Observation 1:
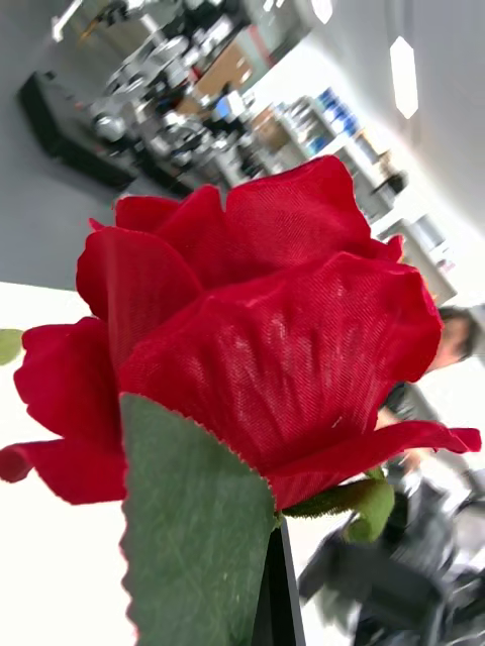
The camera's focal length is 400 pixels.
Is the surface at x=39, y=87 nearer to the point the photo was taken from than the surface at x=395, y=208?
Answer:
Yes
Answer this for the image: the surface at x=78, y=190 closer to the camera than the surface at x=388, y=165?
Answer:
Yes
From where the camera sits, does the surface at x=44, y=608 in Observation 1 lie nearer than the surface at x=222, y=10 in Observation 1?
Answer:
Yes
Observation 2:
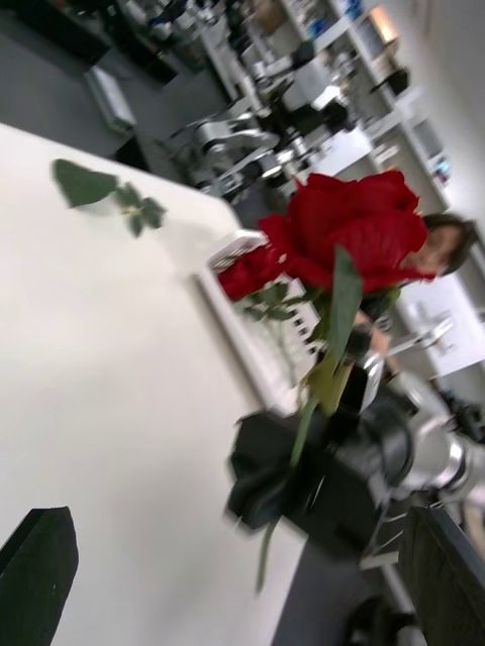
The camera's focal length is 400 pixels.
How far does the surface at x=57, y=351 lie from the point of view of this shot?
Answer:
1.3 ft
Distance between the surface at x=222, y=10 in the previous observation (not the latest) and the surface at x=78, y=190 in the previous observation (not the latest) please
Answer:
4.6 ft
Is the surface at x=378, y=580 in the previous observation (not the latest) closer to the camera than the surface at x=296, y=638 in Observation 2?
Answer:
Yes
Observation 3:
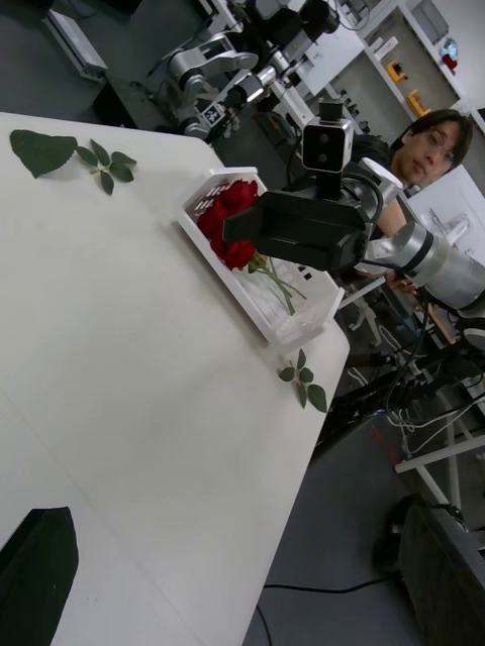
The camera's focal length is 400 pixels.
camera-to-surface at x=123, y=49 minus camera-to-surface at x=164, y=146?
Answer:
7.3 ft
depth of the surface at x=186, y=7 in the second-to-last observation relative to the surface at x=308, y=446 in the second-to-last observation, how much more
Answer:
9.7 ft
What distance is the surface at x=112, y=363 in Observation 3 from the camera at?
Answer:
1.6 ft
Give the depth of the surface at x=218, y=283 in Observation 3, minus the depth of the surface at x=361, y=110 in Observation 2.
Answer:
-15.3 ft
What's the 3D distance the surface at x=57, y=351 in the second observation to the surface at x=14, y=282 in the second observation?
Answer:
0.3 ft
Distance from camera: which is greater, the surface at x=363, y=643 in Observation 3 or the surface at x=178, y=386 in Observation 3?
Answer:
The surface at x=363, y=643 in Observation 3
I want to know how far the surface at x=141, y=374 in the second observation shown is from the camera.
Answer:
1.6 ft
